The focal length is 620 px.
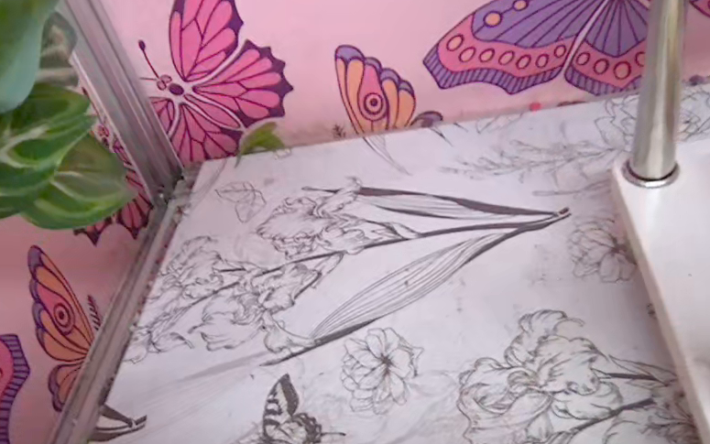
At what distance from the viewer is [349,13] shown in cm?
55.9

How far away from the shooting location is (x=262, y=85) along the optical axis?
614 millimetres

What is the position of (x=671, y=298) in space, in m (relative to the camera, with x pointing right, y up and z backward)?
(0.157, -0.037, -0.308)

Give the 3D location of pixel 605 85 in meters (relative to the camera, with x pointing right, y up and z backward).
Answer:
(0.224, 0.113, -0.570)

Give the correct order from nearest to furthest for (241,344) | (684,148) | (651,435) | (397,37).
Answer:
1. (651,435)
2. (684,148)
3. (241,344)
4. (397,37)

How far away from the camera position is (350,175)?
0.561 m

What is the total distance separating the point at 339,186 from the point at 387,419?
234mm

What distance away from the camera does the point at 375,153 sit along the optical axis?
576 millimetres

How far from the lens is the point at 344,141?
0.598 m

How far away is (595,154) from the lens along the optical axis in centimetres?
50.0

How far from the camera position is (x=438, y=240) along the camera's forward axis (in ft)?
1.552

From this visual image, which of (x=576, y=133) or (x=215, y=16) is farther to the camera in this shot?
(x=215, y=16)

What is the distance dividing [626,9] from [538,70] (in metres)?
0.081

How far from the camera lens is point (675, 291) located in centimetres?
31.0

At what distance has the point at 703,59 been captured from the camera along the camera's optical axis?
21.00 inches

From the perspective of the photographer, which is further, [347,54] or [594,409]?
[347,54]

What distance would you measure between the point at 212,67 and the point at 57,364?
0.964 ft

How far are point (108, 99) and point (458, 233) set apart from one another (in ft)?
1.168

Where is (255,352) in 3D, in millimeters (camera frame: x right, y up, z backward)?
(-72, -89, -435)

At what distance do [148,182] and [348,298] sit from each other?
0.310 m

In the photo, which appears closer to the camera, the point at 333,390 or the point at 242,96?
the point at 333,390

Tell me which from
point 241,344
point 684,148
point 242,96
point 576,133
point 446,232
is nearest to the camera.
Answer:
point 684,148

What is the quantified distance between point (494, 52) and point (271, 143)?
0.775 ft
